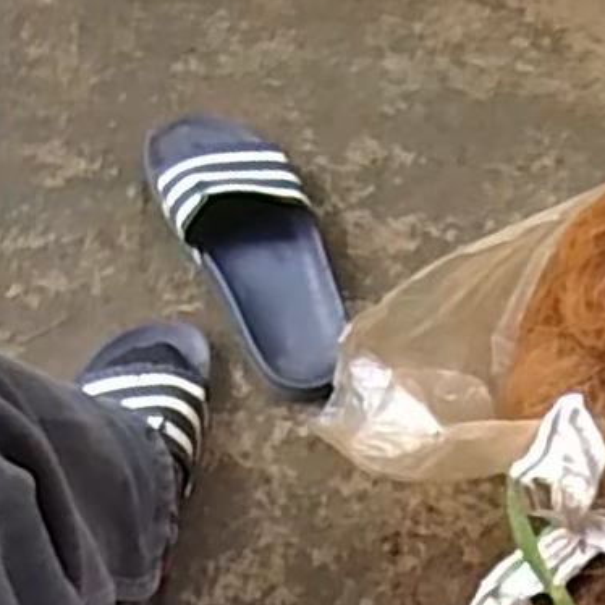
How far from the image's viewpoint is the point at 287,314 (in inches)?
31.56

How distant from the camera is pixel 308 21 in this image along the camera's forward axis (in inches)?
37.48

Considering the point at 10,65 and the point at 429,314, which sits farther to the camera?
the point at 10,65

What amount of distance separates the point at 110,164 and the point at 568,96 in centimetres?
38.5

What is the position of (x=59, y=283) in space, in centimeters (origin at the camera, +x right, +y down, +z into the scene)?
(-18.6, -1.4, 83.6)

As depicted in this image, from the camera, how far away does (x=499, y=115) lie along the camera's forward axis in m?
0.910

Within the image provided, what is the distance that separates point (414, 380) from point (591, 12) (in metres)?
0.440

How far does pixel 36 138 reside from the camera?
2.931 feet

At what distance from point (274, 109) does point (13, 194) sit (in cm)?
22.3

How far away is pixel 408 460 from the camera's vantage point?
66.2cm

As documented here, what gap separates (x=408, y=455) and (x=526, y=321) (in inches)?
6.18

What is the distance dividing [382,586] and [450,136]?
37.0 cm

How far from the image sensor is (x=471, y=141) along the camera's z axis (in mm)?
897

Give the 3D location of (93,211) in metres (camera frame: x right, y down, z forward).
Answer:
(-0.165, -0.072, 0.863)

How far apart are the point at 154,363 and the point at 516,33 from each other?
44.1 cm

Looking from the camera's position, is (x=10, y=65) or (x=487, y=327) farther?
(x=10, y=65)

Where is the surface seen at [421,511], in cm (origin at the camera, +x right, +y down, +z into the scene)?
(8.3, 14.6, 76.3)

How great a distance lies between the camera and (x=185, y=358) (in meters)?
0.784

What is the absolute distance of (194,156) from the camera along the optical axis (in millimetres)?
858

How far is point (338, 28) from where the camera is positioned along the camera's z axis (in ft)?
3.122
